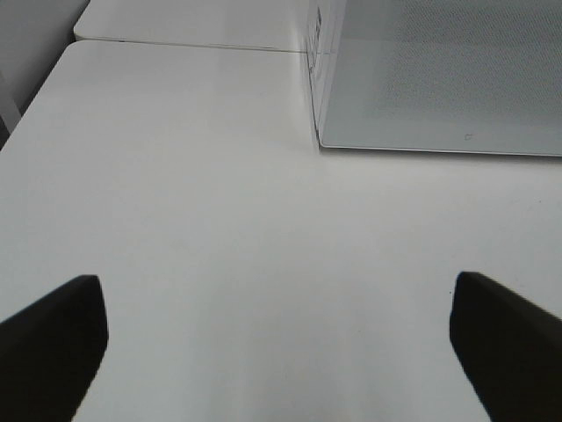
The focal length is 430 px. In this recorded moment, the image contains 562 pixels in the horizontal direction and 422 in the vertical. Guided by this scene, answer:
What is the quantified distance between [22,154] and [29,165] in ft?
0.081

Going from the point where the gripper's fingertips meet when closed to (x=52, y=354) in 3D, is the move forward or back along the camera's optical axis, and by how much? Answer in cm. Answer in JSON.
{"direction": "back", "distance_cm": 2.7}

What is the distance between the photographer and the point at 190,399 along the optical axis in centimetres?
33.5

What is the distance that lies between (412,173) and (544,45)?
0.179 m

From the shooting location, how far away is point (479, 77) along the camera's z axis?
1.454ft

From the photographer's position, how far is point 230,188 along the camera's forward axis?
0.487m

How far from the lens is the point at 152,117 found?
0.566 metres

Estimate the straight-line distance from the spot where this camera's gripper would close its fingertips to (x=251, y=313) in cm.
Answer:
27.7

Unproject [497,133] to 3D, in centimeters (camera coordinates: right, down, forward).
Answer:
(24.7, -6.6, 49.5)

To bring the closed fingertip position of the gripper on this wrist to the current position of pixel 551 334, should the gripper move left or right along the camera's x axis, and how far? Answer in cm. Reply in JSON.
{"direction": "right", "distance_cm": 5.3}

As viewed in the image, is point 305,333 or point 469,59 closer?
point 305,333

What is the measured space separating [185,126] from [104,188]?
0.436ft

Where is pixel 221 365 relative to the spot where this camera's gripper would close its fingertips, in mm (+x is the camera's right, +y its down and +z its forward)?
(-47, 109, 233)

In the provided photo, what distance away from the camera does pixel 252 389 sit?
0.342 meters

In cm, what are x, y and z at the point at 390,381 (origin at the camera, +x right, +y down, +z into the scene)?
(8.9, 15.2, 35.1)

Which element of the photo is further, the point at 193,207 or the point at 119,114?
the point at 119,114

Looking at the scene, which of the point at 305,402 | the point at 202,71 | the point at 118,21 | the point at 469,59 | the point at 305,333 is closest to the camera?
the point at 305,402

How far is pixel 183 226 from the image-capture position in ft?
1.469

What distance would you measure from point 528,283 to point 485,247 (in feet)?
0.161

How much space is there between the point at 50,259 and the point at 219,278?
16.1 centimetres

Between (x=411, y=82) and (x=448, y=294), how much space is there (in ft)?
0.696

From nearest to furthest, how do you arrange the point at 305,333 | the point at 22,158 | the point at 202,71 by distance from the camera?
1. the point at 305,333
2. the point at 22,158
3. the point at 202,71

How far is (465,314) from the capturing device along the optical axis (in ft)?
0.375

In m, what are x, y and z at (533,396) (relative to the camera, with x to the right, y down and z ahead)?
(0.051, 0.041, 0.088)

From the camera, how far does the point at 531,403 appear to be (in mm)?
88

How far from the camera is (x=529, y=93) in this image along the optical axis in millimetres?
456

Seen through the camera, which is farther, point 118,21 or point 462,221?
point 118,21
